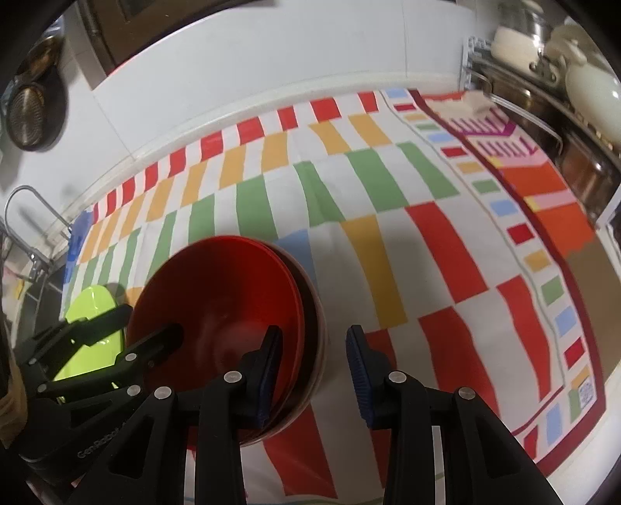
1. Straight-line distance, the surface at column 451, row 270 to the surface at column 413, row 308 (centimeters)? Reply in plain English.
They're about 4.8cm apart.
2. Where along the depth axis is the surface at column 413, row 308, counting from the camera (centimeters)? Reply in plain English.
Depth: 16.1cm.
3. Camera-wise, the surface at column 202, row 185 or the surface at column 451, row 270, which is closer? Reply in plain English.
It's the surface at column 451, row 270.
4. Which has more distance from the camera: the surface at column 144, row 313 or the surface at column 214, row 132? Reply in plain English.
The farther one is the surface at column 214, row 132.
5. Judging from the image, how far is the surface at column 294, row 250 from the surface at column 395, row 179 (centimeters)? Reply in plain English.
About 13.1cm apart.
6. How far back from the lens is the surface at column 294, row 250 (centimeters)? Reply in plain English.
The surface at column 294, row 250 sits about 20.1cm away.
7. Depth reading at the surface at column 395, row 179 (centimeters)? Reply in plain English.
Around 22.9cm.
